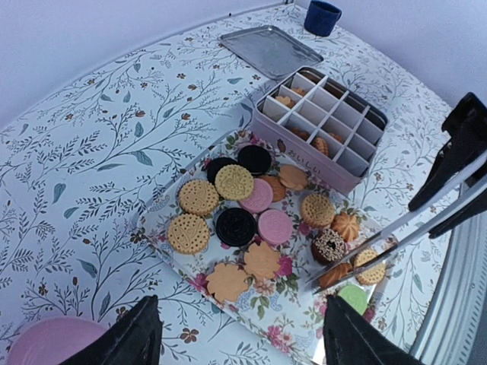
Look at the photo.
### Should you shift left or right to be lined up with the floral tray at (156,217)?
Left

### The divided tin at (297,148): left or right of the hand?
Right

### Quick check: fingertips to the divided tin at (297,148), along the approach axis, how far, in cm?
26.2 cm

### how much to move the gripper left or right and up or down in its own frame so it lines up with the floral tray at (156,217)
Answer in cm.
10.2 cm left, then 8.0 cm down

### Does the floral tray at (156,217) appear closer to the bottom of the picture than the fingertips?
No

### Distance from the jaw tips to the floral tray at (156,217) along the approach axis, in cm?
18.5 cm

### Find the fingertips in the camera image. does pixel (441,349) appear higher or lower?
Lower

